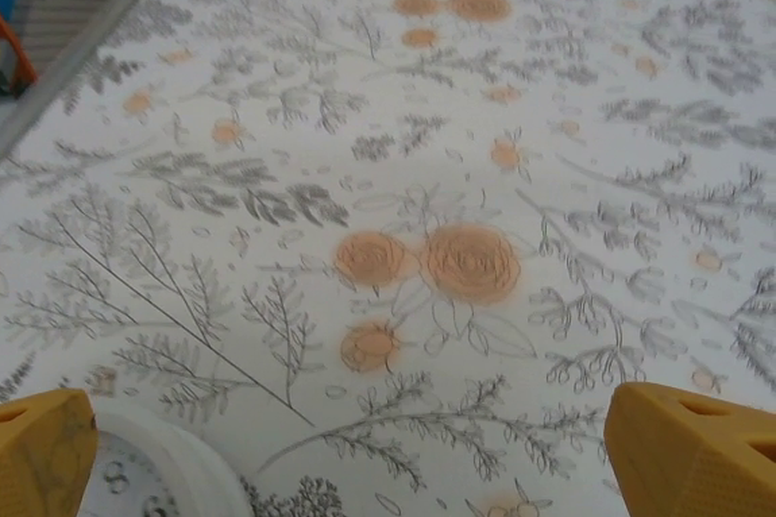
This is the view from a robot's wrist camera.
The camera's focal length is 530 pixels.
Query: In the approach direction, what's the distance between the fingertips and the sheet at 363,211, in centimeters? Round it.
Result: 15
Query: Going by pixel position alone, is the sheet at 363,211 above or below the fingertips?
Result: above
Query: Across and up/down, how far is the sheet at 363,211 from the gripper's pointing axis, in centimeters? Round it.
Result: right: 1, then down: 3
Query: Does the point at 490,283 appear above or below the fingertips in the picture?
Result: above
